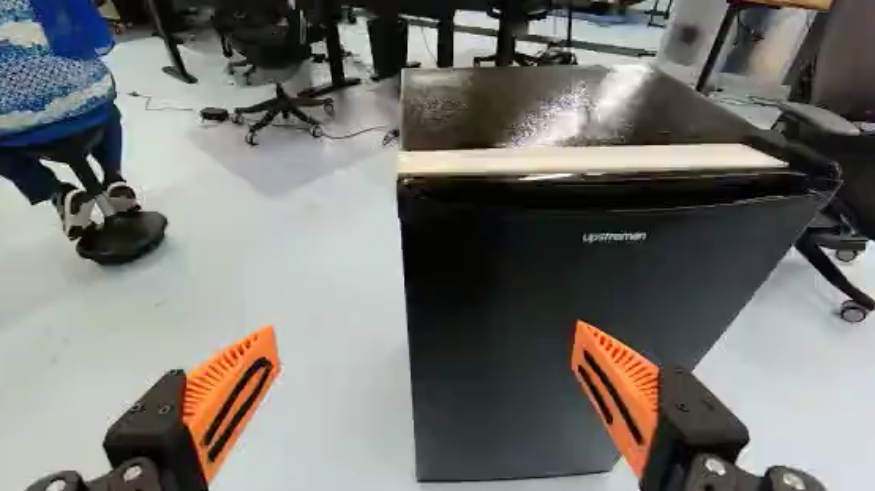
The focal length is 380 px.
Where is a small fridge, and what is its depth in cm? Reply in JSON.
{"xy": [602, 196], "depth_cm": 38.7}
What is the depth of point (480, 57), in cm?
354.7
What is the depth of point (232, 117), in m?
2.647
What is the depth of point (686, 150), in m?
0.429
